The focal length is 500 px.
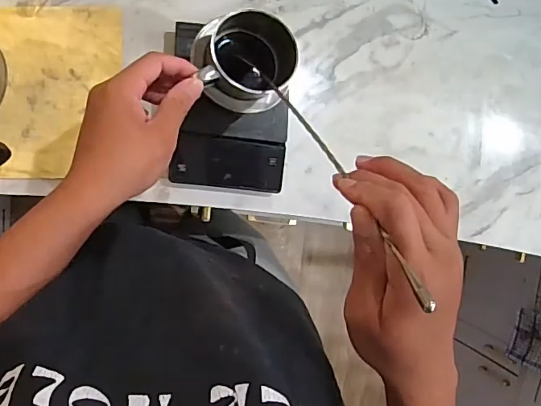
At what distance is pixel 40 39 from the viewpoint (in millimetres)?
499

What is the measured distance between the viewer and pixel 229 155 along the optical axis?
554mm

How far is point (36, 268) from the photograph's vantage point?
0.323 m

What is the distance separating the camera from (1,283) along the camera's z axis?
1.003 ft

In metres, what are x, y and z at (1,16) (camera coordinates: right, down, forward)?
(-0.283, -0.230, 0.483)

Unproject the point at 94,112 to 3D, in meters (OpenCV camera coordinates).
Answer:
(-0.130, -0.072, 0.360)

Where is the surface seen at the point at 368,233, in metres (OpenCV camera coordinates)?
(0.056, 0.015, 0.278)

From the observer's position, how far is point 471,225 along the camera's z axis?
0.668 metres

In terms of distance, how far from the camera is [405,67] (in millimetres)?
641

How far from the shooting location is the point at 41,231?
0.325 meters

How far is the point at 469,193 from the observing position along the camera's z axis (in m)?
0.673

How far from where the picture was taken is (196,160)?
546mm
